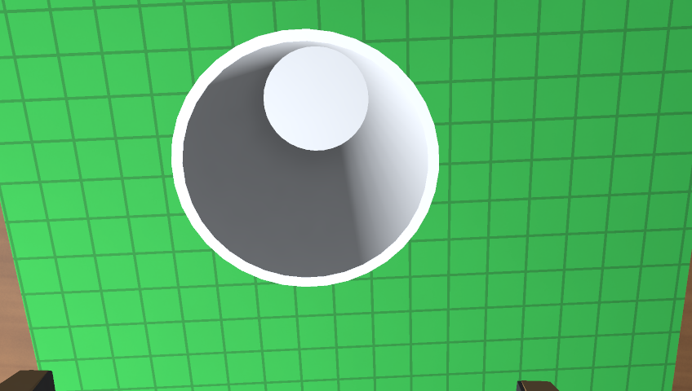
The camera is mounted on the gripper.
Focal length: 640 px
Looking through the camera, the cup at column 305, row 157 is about 0.270 meters away.
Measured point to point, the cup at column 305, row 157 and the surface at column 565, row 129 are 0.116 meters apart.
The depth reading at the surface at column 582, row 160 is 0.287 meters.
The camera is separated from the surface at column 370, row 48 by 0.163 meters.
